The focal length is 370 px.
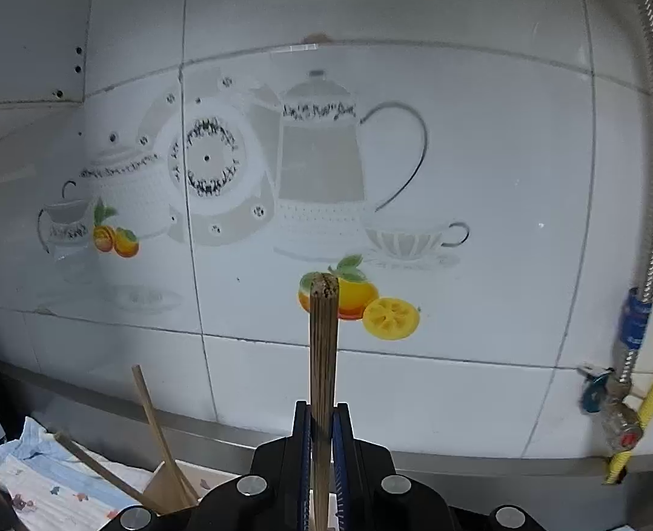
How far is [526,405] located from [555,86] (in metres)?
0.274

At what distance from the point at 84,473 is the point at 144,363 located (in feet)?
0.737

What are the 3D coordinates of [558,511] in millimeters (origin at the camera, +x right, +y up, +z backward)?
(266, -261, -288)

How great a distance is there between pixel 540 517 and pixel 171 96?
0.567m

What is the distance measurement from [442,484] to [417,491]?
295mm

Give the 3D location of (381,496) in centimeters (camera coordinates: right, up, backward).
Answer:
(1.3, -5.1, -7.2)

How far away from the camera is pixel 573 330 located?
0.265 metres

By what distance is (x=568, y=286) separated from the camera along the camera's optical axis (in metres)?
0.258

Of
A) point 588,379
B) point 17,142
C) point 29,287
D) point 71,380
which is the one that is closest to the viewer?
point 588,379

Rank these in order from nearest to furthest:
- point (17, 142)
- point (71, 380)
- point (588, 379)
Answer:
point (588, 379) → point (17, 142) → point (71, 380)

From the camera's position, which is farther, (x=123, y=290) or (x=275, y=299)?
(x=123, y=290)

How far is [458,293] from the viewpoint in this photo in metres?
0.281

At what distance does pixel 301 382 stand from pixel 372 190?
0.606ft

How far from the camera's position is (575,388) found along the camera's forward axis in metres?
0.277

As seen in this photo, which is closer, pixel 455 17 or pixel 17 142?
pixel 455 17

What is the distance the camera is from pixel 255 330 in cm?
32.9

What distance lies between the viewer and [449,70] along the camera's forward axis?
23.7 cm

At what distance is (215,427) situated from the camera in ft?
1.197

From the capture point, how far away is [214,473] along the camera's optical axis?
269 millimetres

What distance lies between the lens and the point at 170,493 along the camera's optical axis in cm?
26.2

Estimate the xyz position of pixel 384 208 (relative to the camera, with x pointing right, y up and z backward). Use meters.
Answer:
(0.044, 0.043, -0.276)

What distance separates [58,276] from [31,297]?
8.8 cm

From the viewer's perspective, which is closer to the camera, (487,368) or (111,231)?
(487,368)
